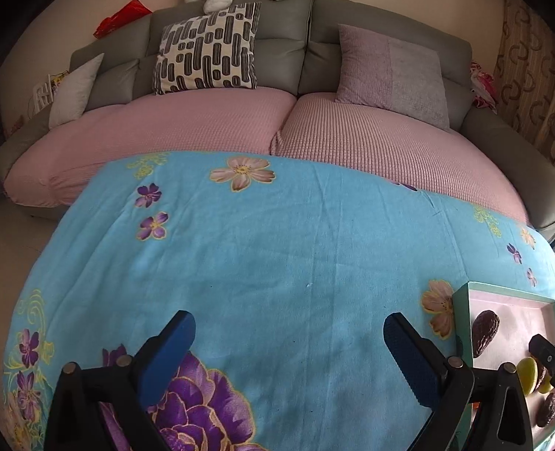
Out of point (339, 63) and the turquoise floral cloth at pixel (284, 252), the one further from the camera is point (339, 63).
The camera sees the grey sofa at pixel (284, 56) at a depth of 0.70 m.
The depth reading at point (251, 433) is 0.11 m.
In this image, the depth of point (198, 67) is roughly 0.59 m.
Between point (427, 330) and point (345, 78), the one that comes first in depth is point (427, 330).
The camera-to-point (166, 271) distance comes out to 0.21 m.
